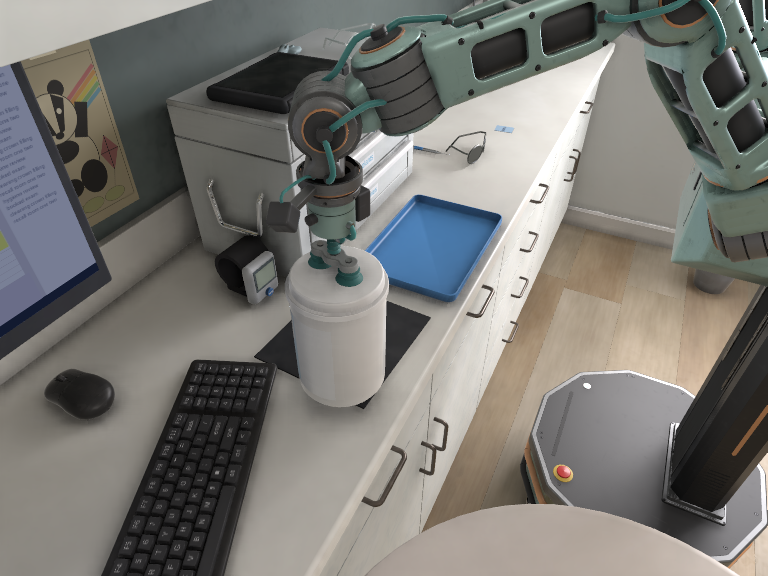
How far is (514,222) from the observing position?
1.144 m

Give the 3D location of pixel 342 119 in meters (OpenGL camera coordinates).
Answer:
(-0.037, 0.151, -0.484)

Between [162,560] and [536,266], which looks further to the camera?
[536,266]

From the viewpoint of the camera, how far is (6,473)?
0.685 m

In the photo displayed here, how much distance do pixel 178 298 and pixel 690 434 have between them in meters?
1.155

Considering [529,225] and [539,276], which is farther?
[539,276]

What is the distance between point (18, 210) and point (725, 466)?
51.95 inches

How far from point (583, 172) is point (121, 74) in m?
2.095

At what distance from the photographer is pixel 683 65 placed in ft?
1.697

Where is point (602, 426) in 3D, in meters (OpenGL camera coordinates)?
(0.580, -0.368, -1.430)

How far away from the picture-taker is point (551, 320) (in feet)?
6.922

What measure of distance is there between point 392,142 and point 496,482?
3.393ft

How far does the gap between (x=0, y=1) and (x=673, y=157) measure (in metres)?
2.416

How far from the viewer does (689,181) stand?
3.279 ft

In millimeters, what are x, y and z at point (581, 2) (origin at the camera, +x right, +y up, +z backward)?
(171, 247, -465)

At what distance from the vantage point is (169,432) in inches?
27.89

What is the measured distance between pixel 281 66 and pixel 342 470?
65.8 centimetres

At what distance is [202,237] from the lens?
1030 mm

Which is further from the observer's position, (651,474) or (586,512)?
(651,474)

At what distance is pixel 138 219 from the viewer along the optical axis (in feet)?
3.101

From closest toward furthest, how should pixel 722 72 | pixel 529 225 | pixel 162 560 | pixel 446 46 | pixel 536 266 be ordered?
1. pixel 446 46
2. pixel 722 72
3. pixel 162 560
4. pixel 529 225
5. pixel 536 266

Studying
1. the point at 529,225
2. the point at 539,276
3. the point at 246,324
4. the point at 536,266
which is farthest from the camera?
the point at 539,276

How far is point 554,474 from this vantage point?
1321mm
